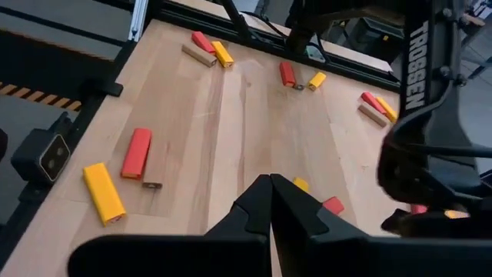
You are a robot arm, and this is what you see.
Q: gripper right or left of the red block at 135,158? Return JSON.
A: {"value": "right"}
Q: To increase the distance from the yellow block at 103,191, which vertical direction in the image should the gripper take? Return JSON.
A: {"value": "up"}
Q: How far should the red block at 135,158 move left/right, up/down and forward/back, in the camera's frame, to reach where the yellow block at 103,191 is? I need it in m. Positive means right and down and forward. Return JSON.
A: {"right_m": -0.019, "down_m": 0.035, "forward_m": -0.040}
